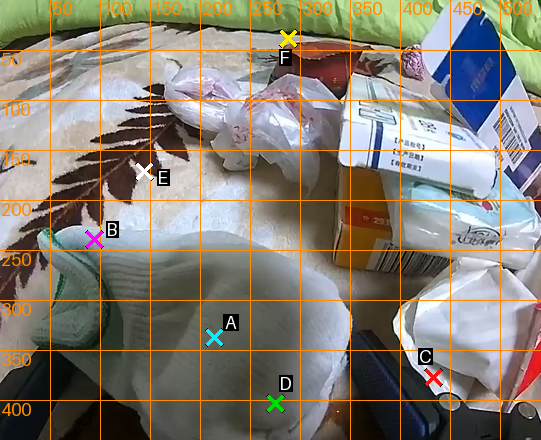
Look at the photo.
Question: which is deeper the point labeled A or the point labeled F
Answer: point labeled F

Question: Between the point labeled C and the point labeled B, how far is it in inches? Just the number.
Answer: 4.5

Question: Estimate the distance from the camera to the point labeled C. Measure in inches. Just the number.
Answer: 3.5

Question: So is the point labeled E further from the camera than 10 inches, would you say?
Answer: no

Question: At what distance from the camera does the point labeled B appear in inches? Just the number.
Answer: 3.1

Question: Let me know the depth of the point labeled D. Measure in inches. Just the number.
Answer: 2.4

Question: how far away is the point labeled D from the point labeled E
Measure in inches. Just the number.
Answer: 5.1

